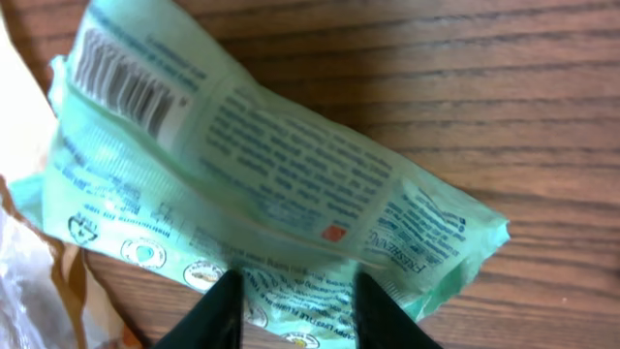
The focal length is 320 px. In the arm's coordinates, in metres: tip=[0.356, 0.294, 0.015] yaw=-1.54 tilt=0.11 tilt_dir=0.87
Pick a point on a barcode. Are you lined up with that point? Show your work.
Barcode: at (112, 79)
Going straight down, the gripper lands at: (306, 288)
Error right in the image ≈ -0.046 m
Error up in the image ≈ 0.061 m
Image right, in the arm's axes = (cos(yaw), sin(yaw)) = (cos(-1.54), sin(-1.54)) = (0.031, -1.000)
Image up, in the arm's axes = (-sin(yaw), cos(yaw)) = (1.000, 0.031)
Move = error right * image right + error up * image up = -0.046 * (0.031, -1.000) + 0.061 * (1.000, 0.031) = (0.060, 0.048) m
New position = tip + move = (0.356, 0.294) + (0.060, 0.048) = (0.416, 0.342) m
Distance to move = sqrt(0.060^2 + 0.048^2) = 0.077 m
Lined up (within 0.02 m)? 0.077 >= 0.02, so no
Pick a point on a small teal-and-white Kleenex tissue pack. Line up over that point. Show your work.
Small teal-and-white Kleenex tissue pack: at (203, 180)
Going straight down, the gripper lands at: (306, 288)
Error right in the image ≈ -0.027 m
Error up in the image ≈ 0.036 m
Image right, in the arm's axes = (cos(yaw), sin(yaw)) = (cos(-1.54), sin(-1.54)) = (0.031, -1.000)
Image up, in the arm's axes = (-sin(yaw), cos(yaw)) = (1.000, 0.031)
Move = error right * image right + error up * image up = -0.027 * (0.031, -1.000) + 0.036 * (1.000, 0.031) = (0.035, 0.028) m
New position = tip + move = (0.356, 0.294) + (0.035, 0.028) = (0.391, 0.322) m
Distance to move = sqrt(0.035^2 + 0.028^2) = 0.045 m
Lined up already (within 0.02 m)? 0.045 >= 0.02, so no
